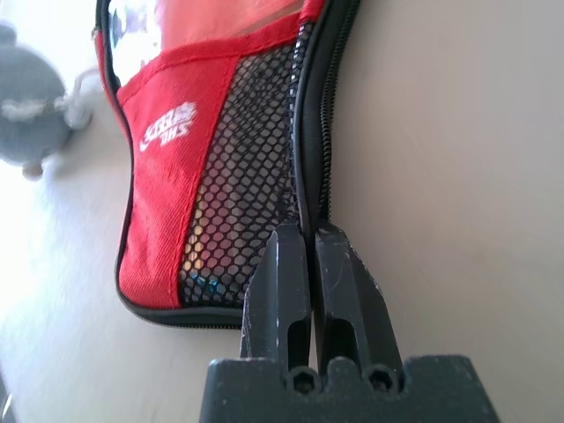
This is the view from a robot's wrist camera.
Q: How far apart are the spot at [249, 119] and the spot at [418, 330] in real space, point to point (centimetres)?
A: approximately 9.8 centimetres
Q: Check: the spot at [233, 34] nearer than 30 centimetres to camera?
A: yes
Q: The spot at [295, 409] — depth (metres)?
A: approximately 0.054 metres
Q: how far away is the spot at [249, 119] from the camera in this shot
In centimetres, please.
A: approximately 14.0 centimetres
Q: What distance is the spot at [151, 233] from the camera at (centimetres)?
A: approximately 14.5 centimetres
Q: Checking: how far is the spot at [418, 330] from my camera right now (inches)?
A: approximately 4.2 inches
